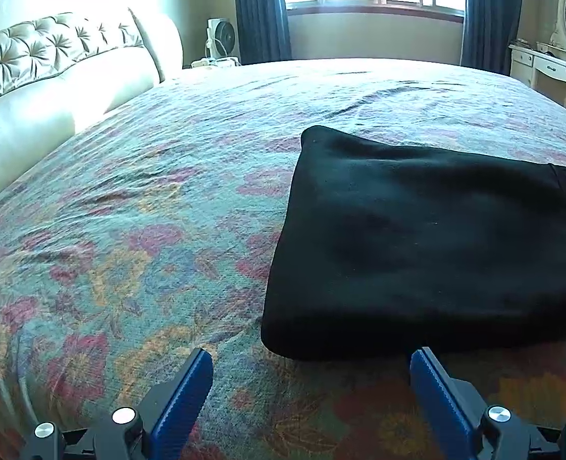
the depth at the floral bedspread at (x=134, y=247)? Approx. 30.3cm.
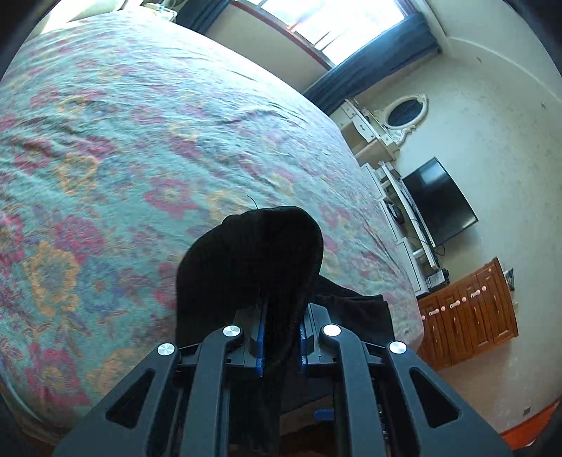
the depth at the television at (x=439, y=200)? Approx. 162.1cm.
